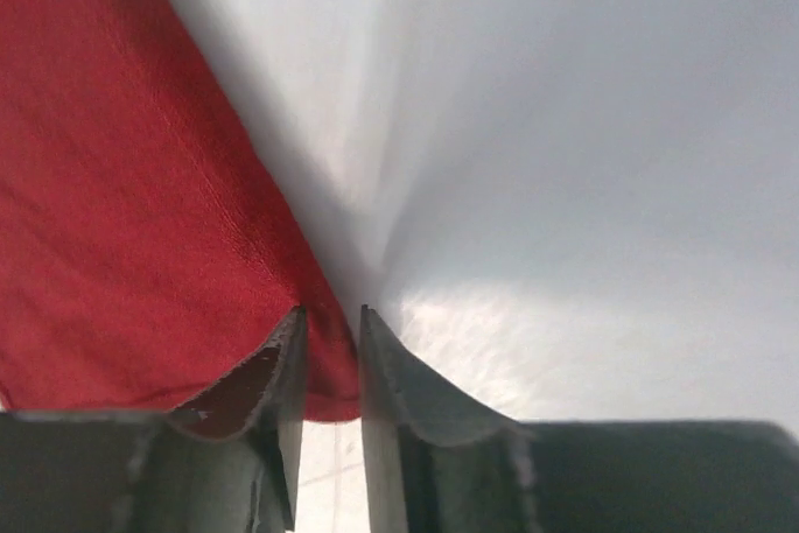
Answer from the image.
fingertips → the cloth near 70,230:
10.1 centimetres
